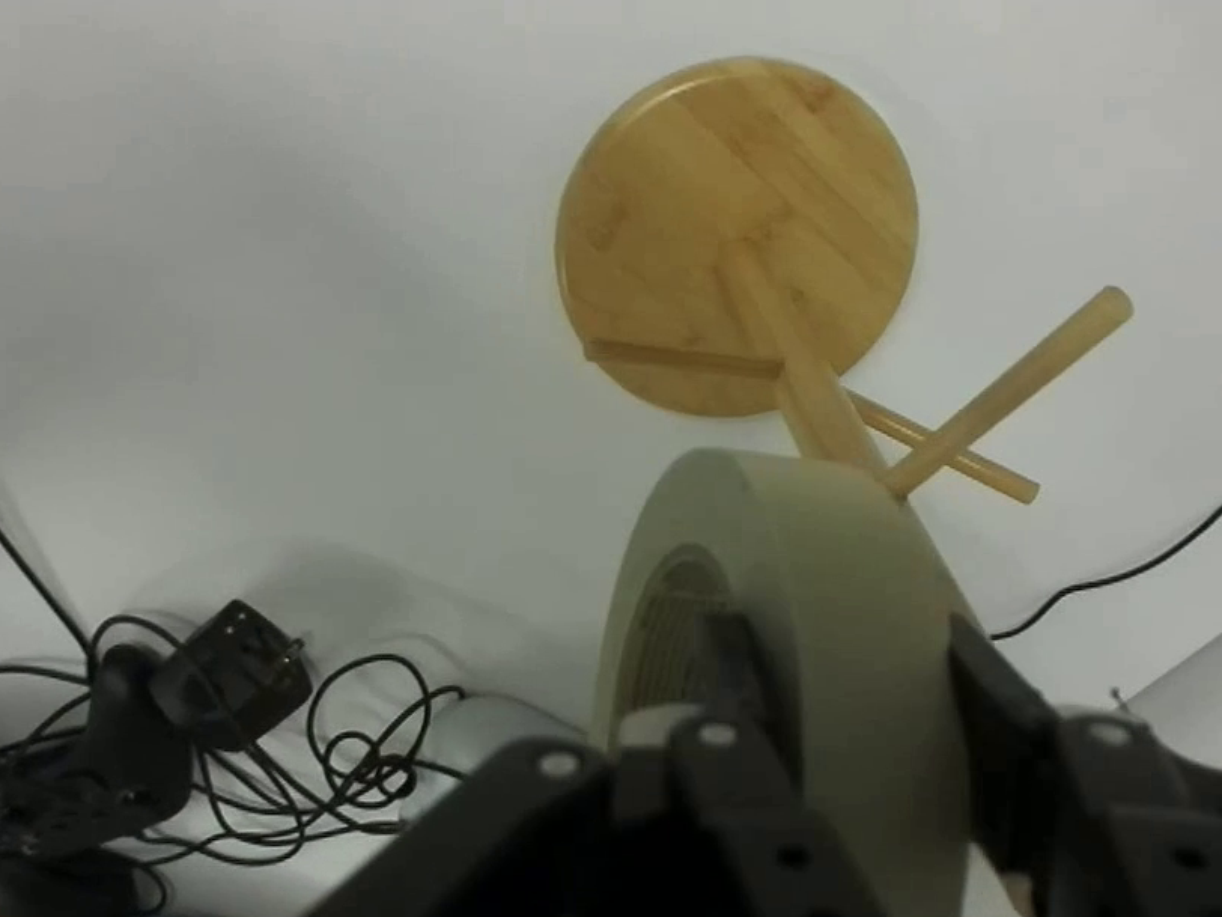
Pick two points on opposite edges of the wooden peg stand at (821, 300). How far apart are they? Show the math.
Physical span ≈ 13.3 cm
Edges: (763, 412), (900, 151)
Span in the image = √((900 - 763)² + (412 - 151)²) = 295 px
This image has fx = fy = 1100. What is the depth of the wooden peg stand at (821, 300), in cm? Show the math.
Depth = focal length · physical span / span in the image = 1100 · 13.3 / 295 = 49.6 cm
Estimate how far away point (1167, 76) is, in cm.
47.9
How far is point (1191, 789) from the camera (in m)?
0.122
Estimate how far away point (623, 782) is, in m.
0.126
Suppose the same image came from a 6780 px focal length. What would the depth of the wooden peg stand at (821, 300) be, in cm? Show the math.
Depth = focal length · physical span / span in the image = 6780 · 13.3 / 295 = 305.7 cm
